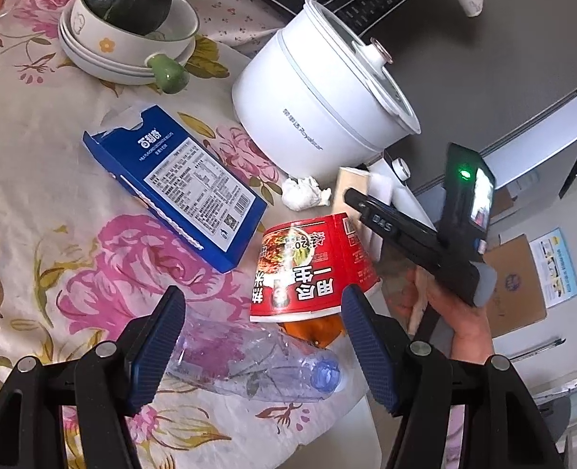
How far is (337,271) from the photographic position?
0.27 meters

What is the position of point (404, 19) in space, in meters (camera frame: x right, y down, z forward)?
(0.300, -0.516, 0.535)

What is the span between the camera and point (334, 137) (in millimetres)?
326

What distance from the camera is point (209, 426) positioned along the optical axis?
193mm

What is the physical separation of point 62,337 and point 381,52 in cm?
44.8

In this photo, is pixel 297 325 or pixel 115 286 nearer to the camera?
pixel 115 286

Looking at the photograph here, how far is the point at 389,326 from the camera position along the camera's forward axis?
94 millimetres

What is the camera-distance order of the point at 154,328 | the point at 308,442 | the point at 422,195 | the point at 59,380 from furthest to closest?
1. the point at 422,195
2. the point at 308,442
3. the point at 154,328
4. the point at 59,380

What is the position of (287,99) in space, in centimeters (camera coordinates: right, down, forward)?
(0.1, -15.2, 31.0)

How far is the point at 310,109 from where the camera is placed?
0.30m

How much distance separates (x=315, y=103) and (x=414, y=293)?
0.22 meters

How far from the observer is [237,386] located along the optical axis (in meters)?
0.23

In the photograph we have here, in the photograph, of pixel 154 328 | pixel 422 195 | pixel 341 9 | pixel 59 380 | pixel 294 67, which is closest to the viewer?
pixel 59 380

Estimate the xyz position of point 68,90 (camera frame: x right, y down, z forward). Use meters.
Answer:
(-0.217, -0.142, 0.204)

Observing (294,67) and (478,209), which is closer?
(478,209)

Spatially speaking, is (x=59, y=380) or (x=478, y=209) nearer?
(x=59, y=380)

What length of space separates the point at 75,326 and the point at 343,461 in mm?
495

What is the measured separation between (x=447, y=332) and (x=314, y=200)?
22.6 cm

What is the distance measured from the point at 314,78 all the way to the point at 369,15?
260 mm

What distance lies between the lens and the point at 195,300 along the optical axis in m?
0.24

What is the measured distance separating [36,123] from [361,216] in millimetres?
305

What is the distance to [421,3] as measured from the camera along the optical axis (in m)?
0.49

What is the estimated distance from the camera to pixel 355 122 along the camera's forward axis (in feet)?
1.00
